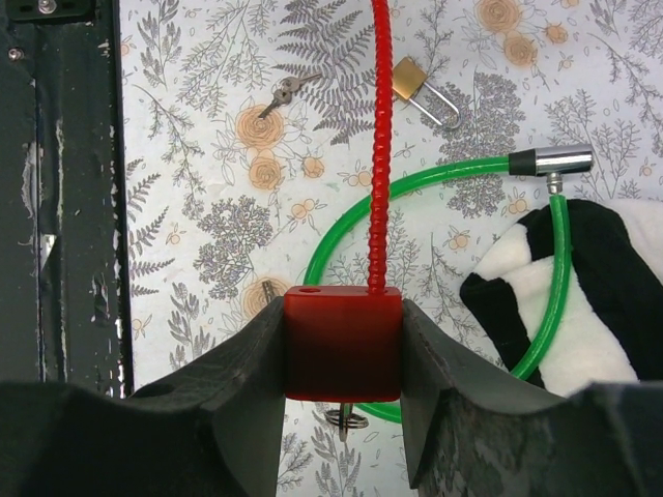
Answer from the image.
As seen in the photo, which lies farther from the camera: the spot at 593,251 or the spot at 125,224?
the spot at 125,224
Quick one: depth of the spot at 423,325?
4.5in
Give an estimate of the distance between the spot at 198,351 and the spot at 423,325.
10.9in
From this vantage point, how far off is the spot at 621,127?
15.0in
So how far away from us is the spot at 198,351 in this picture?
13.8in
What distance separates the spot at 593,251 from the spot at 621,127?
5.5in
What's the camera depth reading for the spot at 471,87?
15.2in
